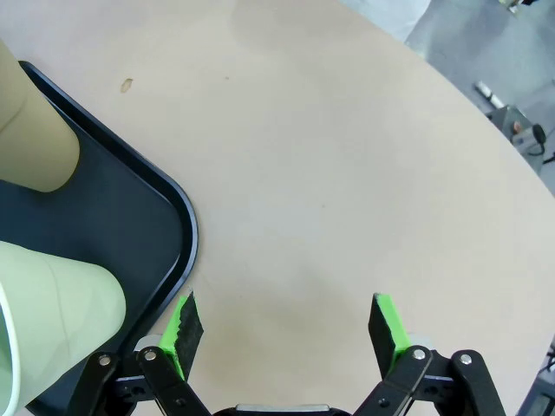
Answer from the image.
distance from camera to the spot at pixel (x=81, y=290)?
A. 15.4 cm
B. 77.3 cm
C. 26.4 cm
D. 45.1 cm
A

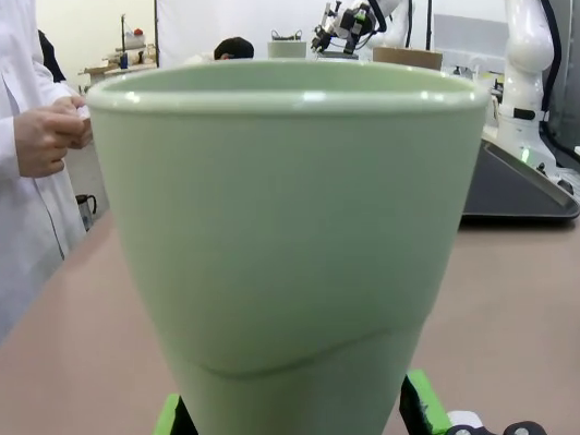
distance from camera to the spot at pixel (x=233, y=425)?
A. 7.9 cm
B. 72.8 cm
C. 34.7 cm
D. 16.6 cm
A

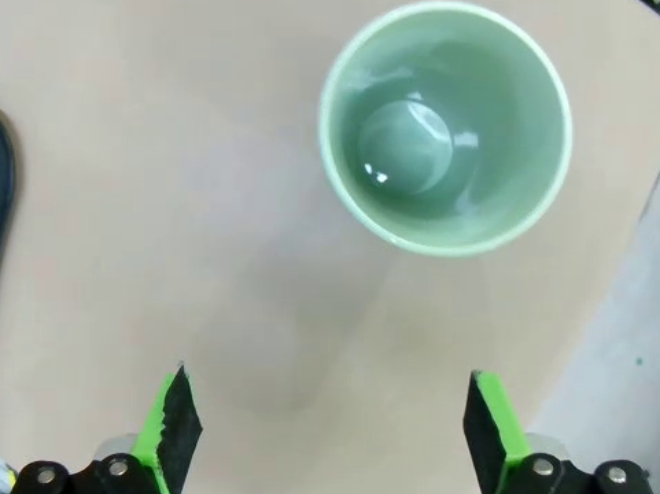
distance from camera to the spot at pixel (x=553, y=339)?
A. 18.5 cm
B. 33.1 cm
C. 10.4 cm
B

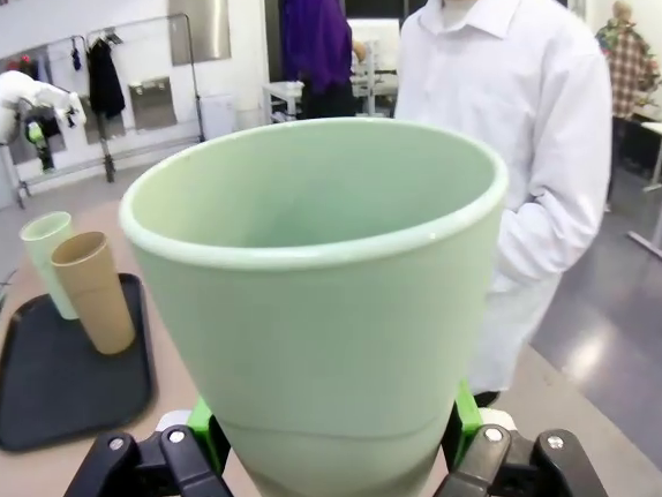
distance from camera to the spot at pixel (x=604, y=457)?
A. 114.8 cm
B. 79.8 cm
A

